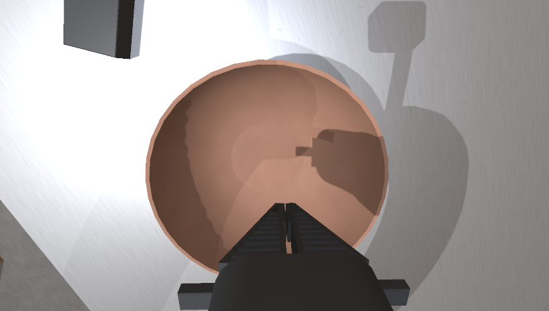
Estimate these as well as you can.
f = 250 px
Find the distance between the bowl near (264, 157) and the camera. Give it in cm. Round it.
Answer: Roughly 27 centimeters.
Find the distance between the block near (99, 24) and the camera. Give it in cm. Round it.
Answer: Roughly 20 centimeters.
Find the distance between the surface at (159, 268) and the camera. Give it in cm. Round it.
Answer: Roughly 31 centimeters.
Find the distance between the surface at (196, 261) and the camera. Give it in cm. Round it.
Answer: Roughly 22 centimeters.
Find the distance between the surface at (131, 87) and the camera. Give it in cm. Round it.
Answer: Roughly 24 centimeters.
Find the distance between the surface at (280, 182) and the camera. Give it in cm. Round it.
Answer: Roughly 28 centimeters.
